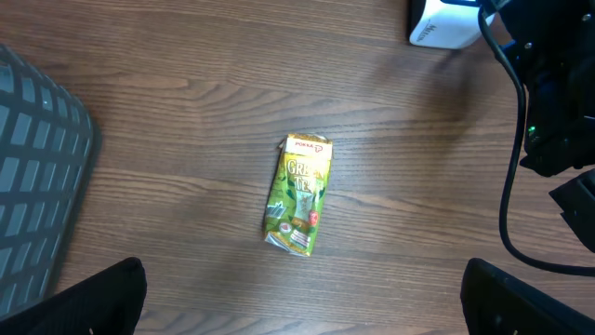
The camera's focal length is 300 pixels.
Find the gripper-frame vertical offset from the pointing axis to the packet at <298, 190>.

down by 9.9 cm

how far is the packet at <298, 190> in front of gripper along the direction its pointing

22.3 cm

